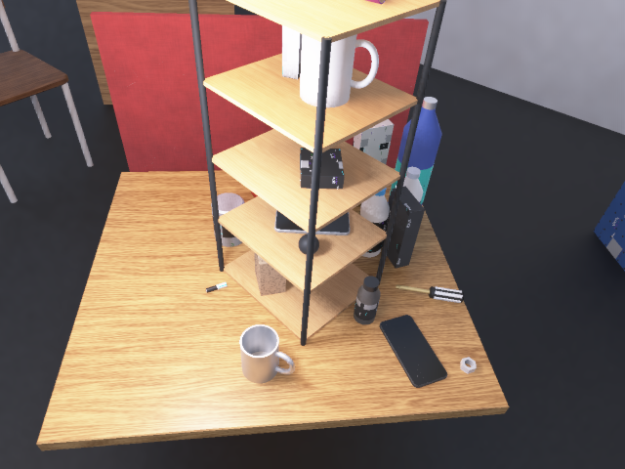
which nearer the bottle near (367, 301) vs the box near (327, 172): box
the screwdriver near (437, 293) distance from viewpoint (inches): 40
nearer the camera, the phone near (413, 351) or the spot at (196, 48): spot at (196, 48)
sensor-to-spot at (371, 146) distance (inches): 49
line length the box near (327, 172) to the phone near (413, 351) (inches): 16
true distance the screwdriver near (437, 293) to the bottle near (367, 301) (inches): 7
